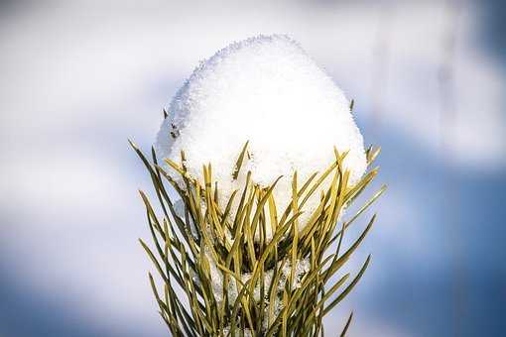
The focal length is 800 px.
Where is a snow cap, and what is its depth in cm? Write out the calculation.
Pixel: (261, 118)
Endpoints: (168, 110), (358, 130)
Size in pixels = √((358 - 168)² + (130 - 110)²) = 191 px
Real size ≈ 7.3 cm
Depth = focal length · real size / size in pixels = 800 · 7.3 / 191 = 30.6 cm
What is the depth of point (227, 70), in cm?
31.3
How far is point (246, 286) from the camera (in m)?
0.300
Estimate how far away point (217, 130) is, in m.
0.300
